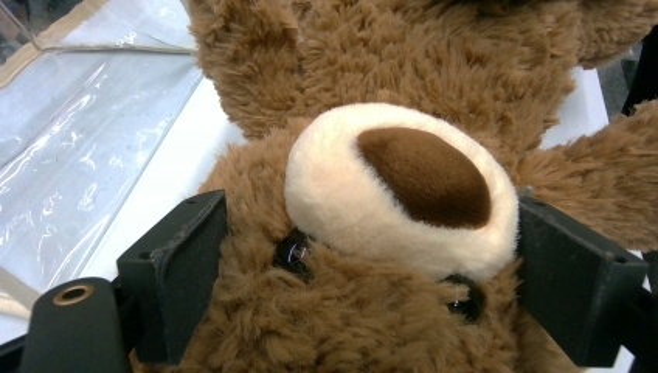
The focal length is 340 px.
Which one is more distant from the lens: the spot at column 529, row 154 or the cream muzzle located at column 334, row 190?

The spot at column 529, row 154

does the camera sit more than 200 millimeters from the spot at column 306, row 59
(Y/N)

N

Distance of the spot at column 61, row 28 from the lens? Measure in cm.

Around 36.3 centimeters

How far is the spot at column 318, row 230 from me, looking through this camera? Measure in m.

Around 0.084 meters

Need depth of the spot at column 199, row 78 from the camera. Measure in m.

Around 0.294 meters

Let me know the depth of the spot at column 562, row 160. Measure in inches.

Around 5.0 inches

